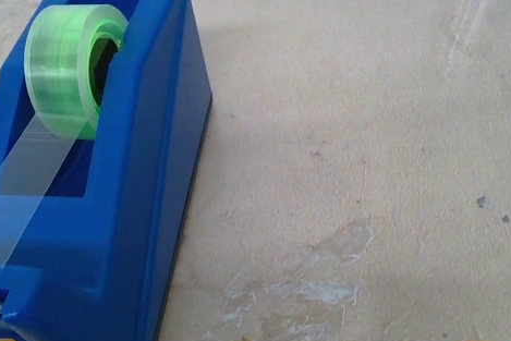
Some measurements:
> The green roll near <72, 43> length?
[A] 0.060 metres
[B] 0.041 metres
B
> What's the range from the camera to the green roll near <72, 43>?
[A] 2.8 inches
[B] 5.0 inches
B
